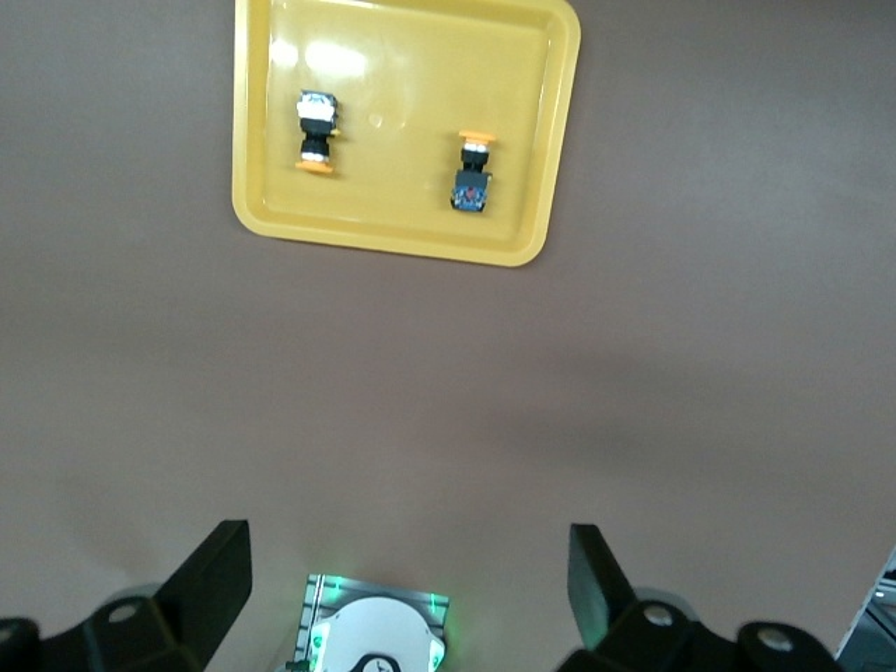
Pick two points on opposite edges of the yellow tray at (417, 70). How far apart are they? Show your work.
Actual size ≈ 33.5 cm
Edges: (235, 126), (563, 133)
Size in the image = √((563 - 235)² + (133 - 126)²) = 328 px
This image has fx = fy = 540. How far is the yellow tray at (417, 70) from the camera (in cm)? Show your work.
Depth = focal length × actual size / size in the image = 540 × 33.5 / 328 = 55.2 cm
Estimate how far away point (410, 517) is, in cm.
70.9
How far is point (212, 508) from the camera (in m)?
0.70
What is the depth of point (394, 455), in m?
0.68
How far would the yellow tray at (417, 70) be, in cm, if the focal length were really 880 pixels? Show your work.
Depth = focal length × actual size / size in the image = 880 × 33.5 / 328 = 89.9 cm
